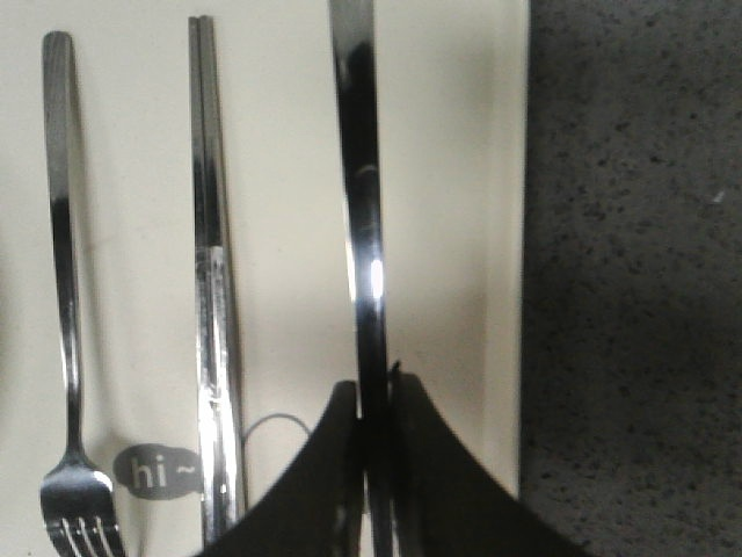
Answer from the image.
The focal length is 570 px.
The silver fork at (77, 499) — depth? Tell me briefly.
Close to 183 mm.
